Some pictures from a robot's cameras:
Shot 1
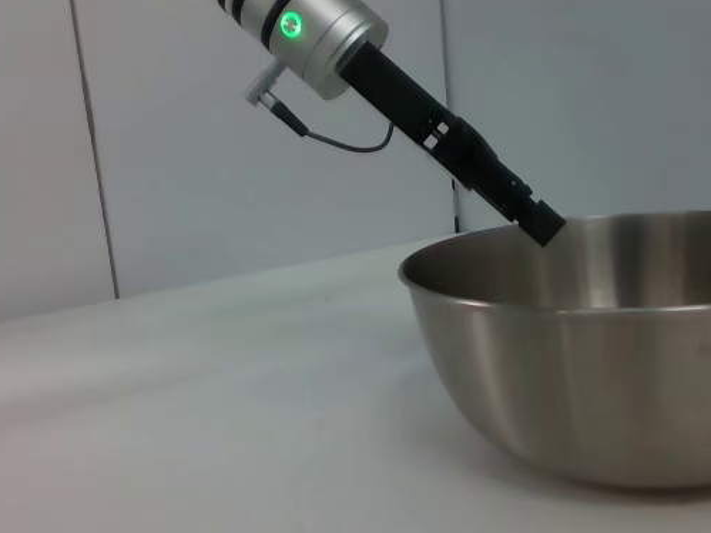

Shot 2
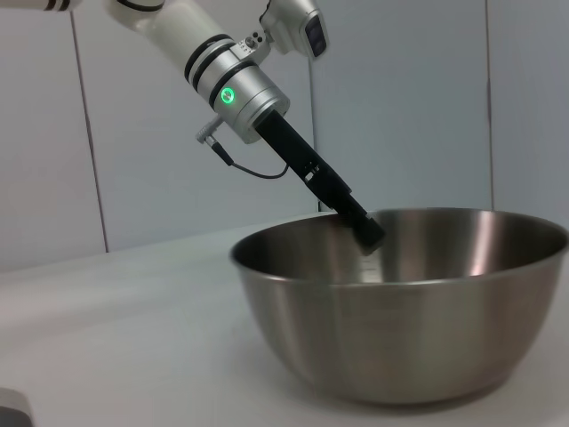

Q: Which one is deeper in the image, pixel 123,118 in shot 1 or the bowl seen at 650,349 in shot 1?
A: pixel 123,118 in shot 1
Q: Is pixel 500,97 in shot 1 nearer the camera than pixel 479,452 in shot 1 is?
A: nope
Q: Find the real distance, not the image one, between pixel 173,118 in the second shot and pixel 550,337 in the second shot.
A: around 65.0 cm
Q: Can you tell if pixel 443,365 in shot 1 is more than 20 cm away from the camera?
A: yep
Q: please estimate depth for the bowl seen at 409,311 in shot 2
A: around 28.1 cm
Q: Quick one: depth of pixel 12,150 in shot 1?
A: around 80.4 cm
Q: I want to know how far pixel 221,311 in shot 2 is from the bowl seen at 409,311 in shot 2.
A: around 27.8 cm
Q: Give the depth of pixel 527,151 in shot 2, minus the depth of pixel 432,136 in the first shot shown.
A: 22.8 cm
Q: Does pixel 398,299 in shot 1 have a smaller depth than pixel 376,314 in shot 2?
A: nope
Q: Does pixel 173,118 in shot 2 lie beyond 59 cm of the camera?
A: yep
